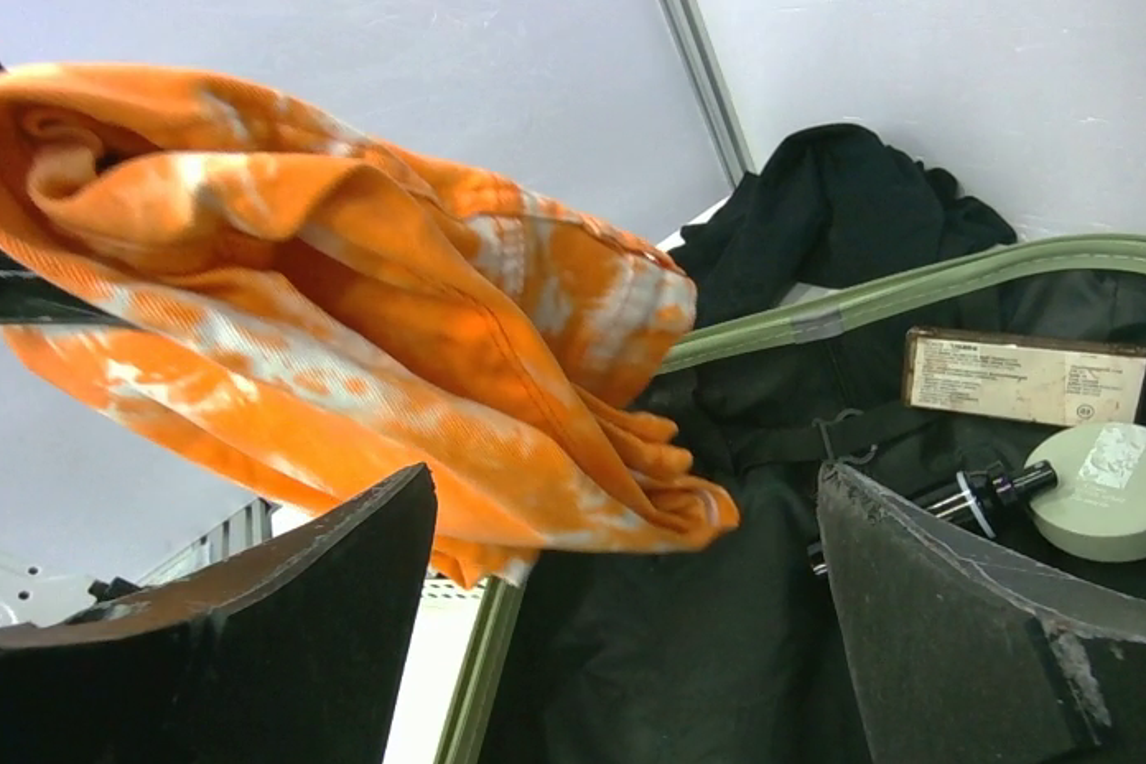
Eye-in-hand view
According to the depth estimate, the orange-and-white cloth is 204mm from the camera.
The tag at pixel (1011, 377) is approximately 50mm in width.
